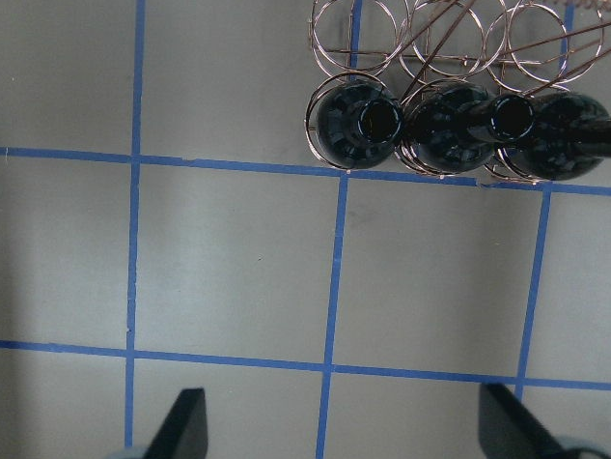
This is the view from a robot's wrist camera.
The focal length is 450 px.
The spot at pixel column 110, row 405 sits 562 millimetres from the camera.
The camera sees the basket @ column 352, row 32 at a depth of 494 millimetres.
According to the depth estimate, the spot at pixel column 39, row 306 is 547 millimetres from the camera.
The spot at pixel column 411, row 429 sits 555 millimetres from the camera.
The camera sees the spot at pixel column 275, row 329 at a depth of 543 millimetres.
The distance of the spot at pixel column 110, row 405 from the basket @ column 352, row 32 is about 535 millimetres.
